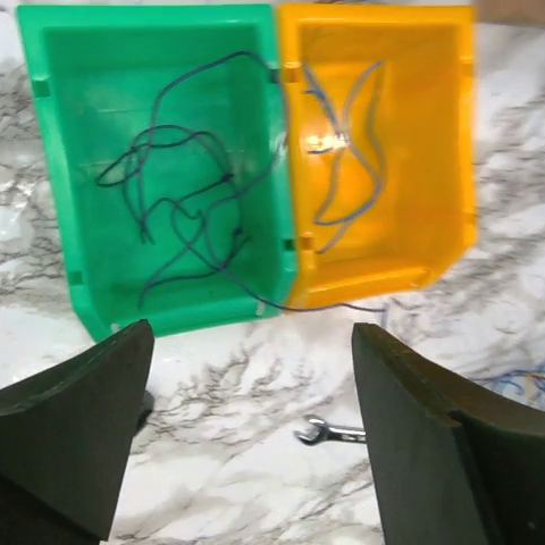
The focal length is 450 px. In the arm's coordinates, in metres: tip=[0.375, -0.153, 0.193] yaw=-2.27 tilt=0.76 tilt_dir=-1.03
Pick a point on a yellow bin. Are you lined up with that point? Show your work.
Yellow bin: pixel (378, 76)
Going straight down, the gripper lands at: (192, 266)
Error right in the image: about 0.137 m
Error up in the image: about 0.135 m
Image right, in the arm's axes = (cos(yaw), sin(yaw)) = (cos(-2.27), sin(-2.27)) = (-0.644, -0.765)
Image up, in the arm's axes = (-sin(yaw), cos(yaw)) = (0.765, -0.644)
Move = error right * image right + error up * image up = 0.137 * (-0.644, -0.765) + 0.135 * (0.765, -0.644) = (0.015, -0.192) m
Goal = tip + move = (0.375, -0.153) + (0.015, -0.192) = (0.390, -0.345) m
Distance to move = sqrt(0.015^2 + (-0.192)^2) = 0.193 m
Lined up (within 0.02 m)? 0.193 >= 0.02, so no
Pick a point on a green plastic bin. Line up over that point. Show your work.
Green plastic bin: pixel (101, 61)
Going straight down, the gripper lands at: (192, 266)
Error right in the image: about -0.051 m
Error up in the image: about 0.124 m
Image right, in the arm's axes = (cos(yaw), sin(yaw)) = (cos(-2.27), sin(-2.27)) = (-0.644, -0.765)
Image up, in the arm's axes = (-sin(yaw), cos(yaw)) = (0.765, -0.644)
Move = error right * image right + error up * image up = -0.051 * (-0.644, -0.765) + 0.124 * (0.765, -0.644) = (0.128, -0.041) m
Goal = tip + move = (0.375, -0.153) + (0.128, -0.041) = (0.503, -0.194) m
Distance to move = sqrt(0.128^2 + (-0.041)^2) = 0.134 m
Lined up before moving (within 0.02 m)? 0.134 >= 0.02, so no
